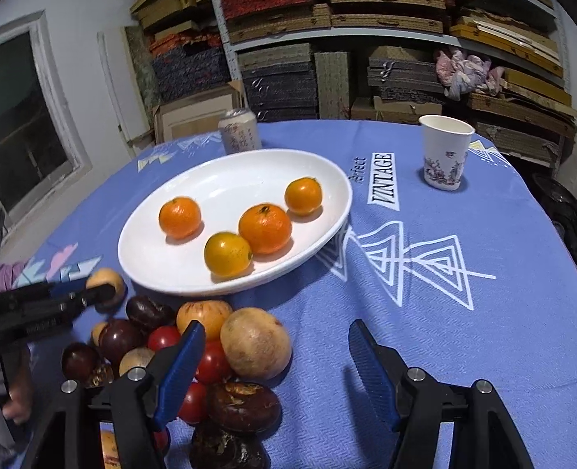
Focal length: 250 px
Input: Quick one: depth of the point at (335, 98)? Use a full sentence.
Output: The camera sees the point at (335, 98) at a depth of 1182 mm.
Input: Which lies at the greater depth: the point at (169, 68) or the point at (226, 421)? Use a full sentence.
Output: Given the point at (169, 68) and the point at (226, 421), the farther one from the lens is the point at (169, 68).
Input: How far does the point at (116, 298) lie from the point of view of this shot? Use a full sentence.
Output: From the lens, the point at (116, 298) is about 204 mm away.
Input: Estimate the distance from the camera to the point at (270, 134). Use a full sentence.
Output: From the lens, the point at (270, 134) is about 498 mm away.
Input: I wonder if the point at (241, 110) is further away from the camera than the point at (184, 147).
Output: No.
